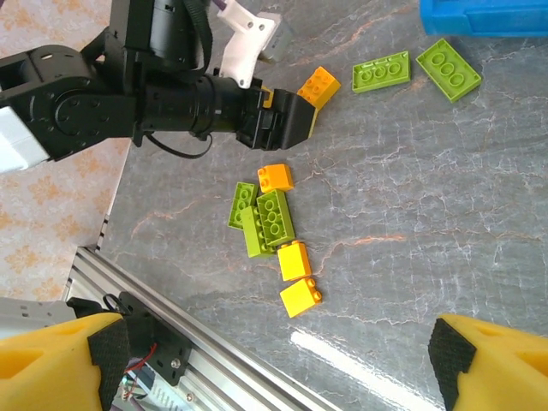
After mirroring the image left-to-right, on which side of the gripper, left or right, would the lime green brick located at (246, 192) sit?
right

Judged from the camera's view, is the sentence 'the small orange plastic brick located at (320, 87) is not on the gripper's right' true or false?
false

